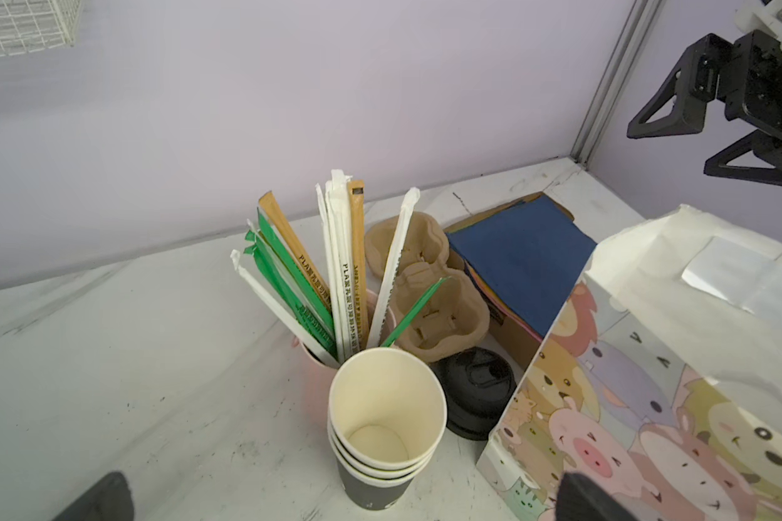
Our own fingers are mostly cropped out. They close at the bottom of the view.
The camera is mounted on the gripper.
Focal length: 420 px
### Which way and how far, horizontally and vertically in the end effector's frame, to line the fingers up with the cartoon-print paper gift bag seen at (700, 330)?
Move the gripper 25.8 cm right and 9.7 cm down.

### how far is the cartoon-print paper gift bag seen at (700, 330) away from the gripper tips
Estimated at 33.6 cm.

